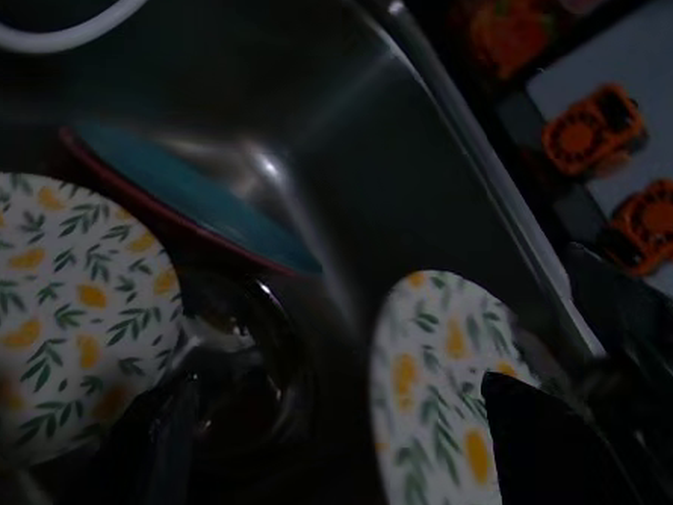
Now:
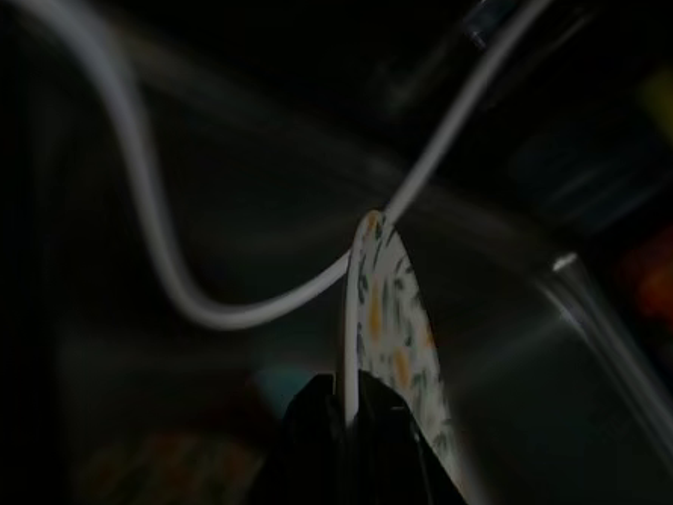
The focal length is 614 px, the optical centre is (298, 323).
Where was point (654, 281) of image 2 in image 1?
[482, 21]
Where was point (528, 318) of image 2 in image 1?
[360, 60]
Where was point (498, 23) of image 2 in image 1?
out of view
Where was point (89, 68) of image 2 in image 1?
out of view
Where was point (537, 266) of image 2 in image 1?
[369, 2]
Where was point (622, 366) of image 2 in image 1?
[448, 104]
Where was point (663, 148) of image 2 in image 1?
out of view
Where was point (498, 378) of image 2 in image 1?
[334, 129]
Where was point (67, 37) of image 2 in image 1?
out of view
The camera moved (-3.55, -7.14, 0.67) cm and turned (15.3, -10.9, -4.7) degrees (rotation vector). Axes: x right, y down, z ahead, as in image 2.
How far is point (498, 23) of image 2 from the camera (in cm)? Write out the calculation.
Same point in image 1: out of view, so can't triangulate
Depth ≈ 37.1 cm
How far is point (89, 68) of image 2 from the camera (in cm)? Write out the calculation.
Same point in image 1: out of view, so can't triangulate
Depth ≈ 24.1 cm
